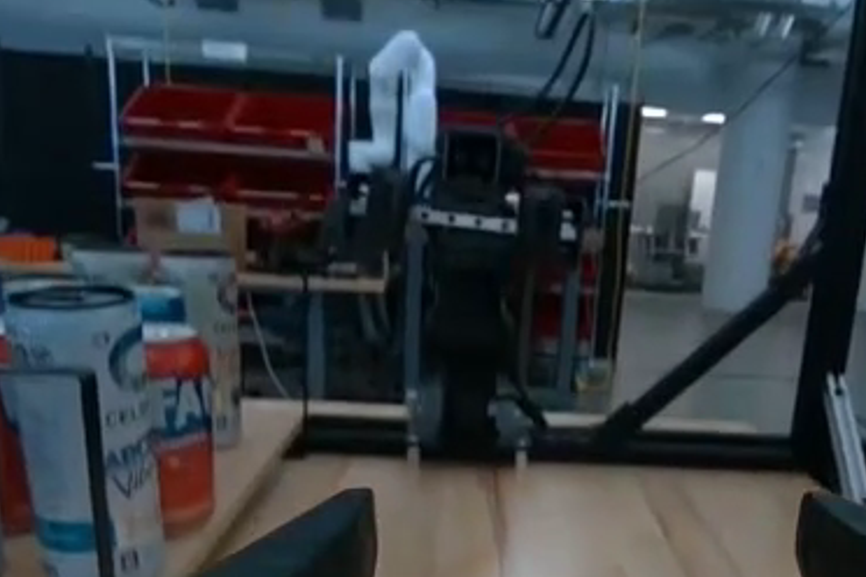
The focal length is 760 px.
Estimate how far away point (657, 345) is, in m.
4.291
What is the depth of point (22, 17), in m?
4.260
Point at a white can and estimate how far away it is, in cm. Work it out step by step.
Position in the image: (203, 275)
Edges: (194, 258), (242, 411)
Size in the image = sqrt((242 - 194)^2 + (411 - 258)^2) = 160 px
Physical size: about 13.4 cm
Distance = focal length * physical size / size in the image = 760 * 13.4 / 160 = 63.6 cm
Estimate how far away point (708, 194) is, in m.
4.734
